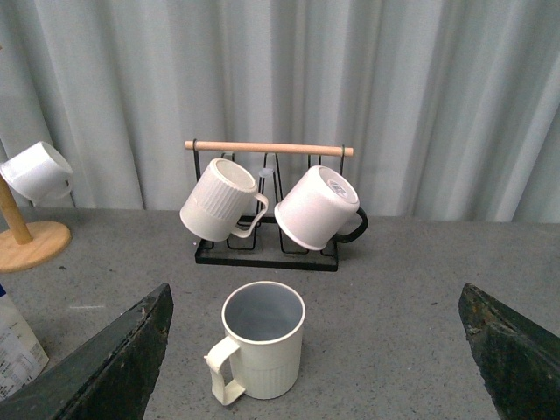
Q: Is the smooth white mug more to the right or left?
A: left
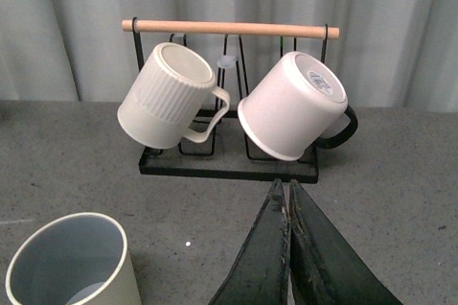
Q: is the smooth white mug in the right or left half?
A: right
